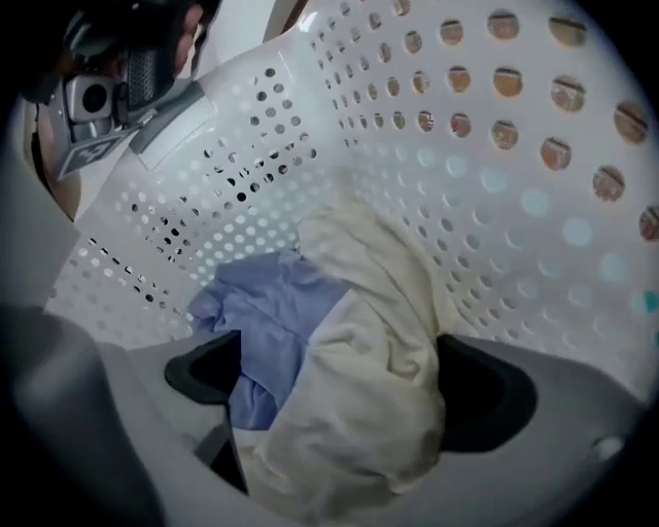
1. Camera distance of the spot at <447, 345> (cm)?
7.5 centimeters.
